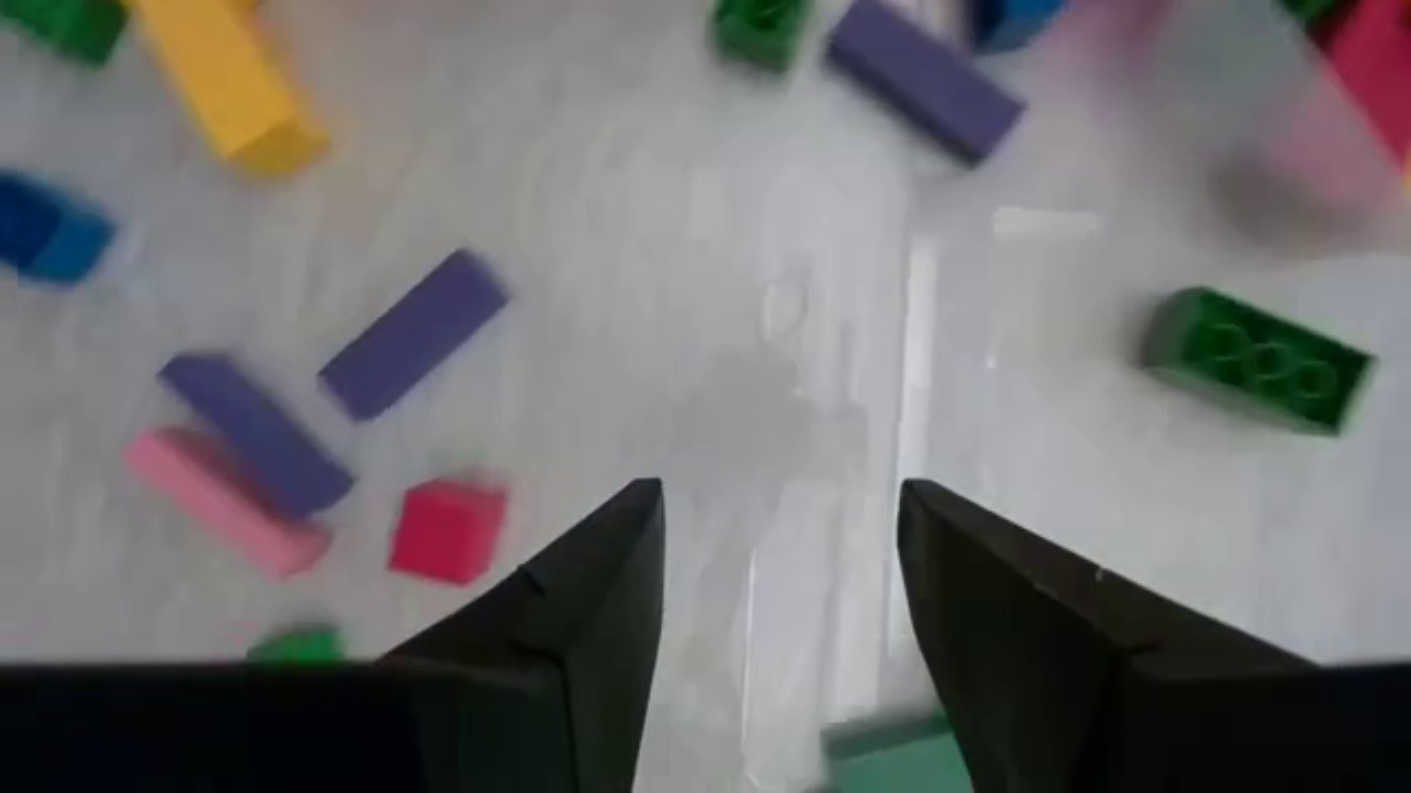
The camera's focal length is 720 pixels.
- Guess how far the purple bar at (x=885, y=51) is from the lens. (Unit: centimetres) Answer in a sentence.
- The depth of the purple bar at (x=885, y=51) is 26.4 cm.
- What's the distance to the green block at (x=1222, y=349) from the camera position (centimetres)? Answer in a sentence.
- From where the picture was taken, the green block at (x=1222, y=349) is about 25.7 cm away.
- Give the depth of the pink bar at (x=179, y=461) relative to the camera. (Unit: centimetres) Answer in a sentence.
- The pink bar at (x=179, y=461) lies at roughly 26.6 cm from the camera.
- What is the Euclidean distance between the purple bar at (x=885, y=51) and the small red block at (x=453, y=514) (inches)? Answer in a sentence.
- As the crow flies, the purple bar at (x=885, y=51) to the small red block at (x=453, y=514) is 9.1 in.
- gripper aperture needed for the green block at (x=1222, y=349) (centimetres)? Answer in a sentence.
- The green block at (x=1222, y=349) is approximately 3.4 cm in width.
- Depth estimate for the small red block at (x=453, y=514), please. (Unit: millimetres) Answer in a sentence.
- The distance between the lens and the small red block at (x=453, y=514) is 257 mm.
